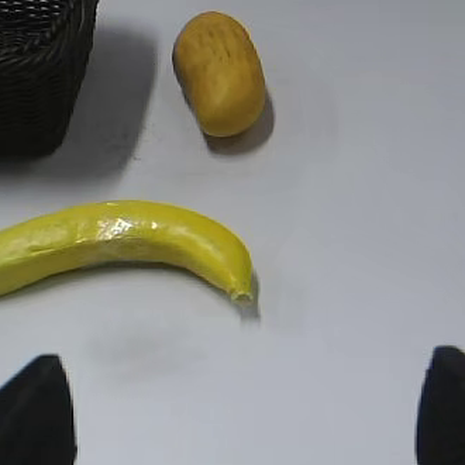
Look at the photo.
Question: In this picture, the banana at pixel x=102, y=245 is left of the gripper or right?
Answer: For the banana at pixel x=102, y=245, it's left.

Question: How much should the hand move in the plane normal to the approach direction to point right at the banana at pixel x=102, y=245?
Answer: Move 8.5cm to the left and 9.1cm down.

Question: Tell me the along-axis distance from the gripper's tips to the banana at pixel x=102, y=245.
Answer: 29.2cm.

